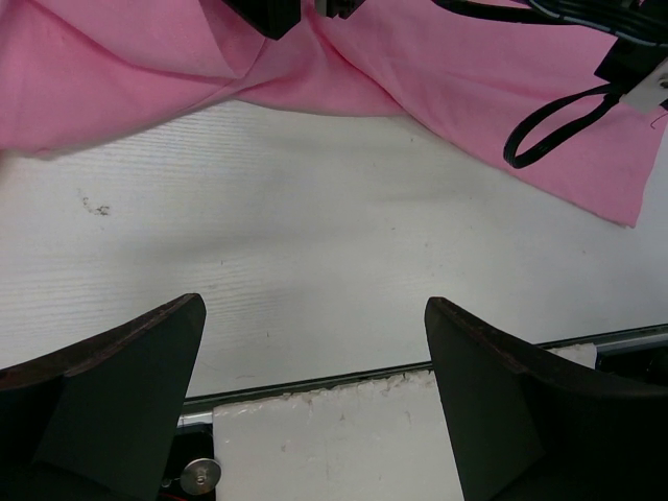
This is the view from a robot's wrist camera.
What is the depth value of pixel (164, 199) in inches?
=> 10.7 in
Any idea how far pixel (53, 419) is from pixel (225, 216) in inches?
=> 8.9 in
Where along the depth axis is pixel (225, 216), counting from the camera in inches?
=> 11.3 in
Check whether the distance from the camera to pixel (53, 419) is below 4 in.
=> yes
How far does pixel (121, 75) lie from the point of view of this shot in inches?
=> 9.7 in
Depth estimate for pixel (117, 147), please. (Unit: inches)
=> 10.1 in
